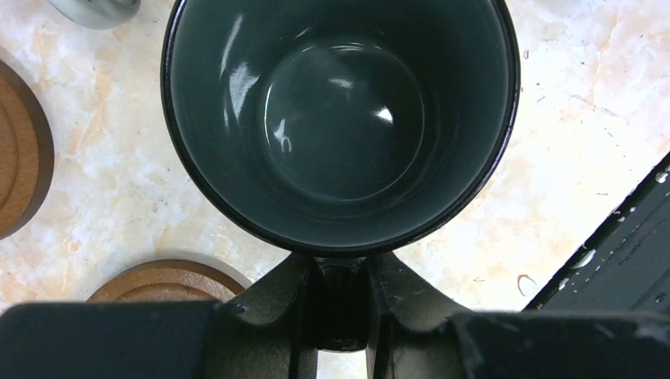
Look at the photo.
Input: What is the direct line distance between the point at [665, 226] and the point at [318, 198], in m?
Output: 0.195 m.
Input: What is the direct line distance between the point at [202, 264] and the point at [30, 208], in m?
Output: 0.092 m.
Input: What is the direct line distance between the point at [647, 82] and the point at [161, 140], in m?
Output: 0.255 m.
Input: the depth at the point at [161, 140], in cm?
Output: 20.3 cm.
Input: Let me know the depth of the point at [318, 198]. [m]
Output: 0.148 m.
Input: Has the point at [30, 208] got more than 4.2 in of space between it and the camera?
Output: Yes.
